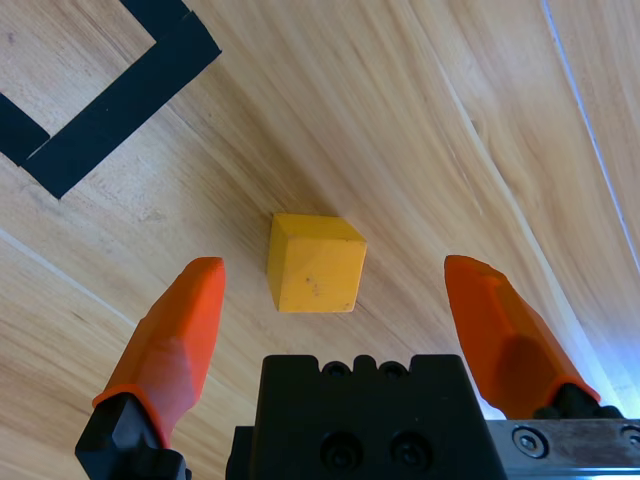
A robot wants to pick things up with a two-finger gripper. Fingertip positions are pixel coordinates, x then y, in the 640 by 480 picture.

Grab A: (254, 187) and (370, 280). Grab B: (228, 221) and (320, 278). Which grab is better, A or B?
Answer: A

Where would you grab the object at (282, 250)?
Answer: [[285, 321], [324, 176]]

